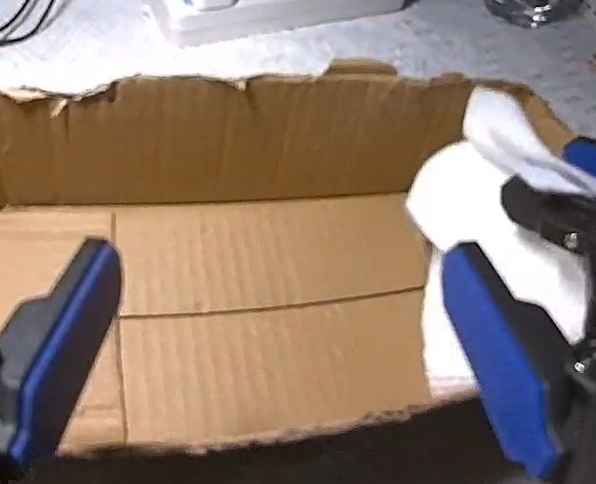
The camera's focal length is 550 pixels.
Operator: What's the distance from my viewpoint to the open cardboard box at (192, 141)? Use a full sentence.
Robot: From the lens, the open cardboard box at (192, 141) is about 21.3 centimetres away.
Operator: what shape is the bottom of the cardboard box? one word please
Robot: rectangular
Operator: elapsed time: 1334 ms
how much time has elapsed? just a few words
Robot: 1334 ms
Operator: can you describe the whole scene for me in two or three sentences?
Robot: an open cardboard box with rough, torn edges sits on a pale patterned surface, with white cloth bunched up on its right side. the black and blue fingers of a gripper reach in from the left and right edges. behind the box there's a white object, some dark cables and part of something clear and shiny.
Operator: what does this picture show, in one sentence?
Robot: a gripper with blue and black fingers is held over an open cardboard box that has white cloth in its right side.
